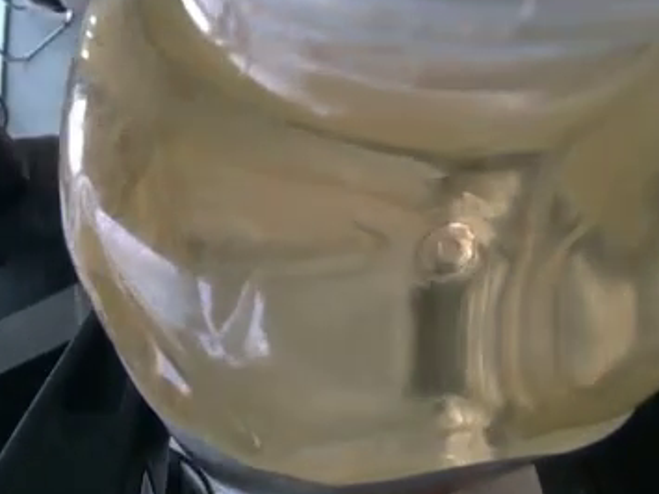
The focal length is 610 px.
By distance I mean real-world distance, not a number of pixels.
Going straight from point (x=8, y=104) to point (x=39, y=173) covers 2.26 meters.
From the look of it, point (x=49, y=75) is 2.44 meters from the camera.
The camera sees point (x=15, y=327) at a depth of 0.43 meters.
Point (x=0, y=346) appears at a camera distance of 0.43 meters.
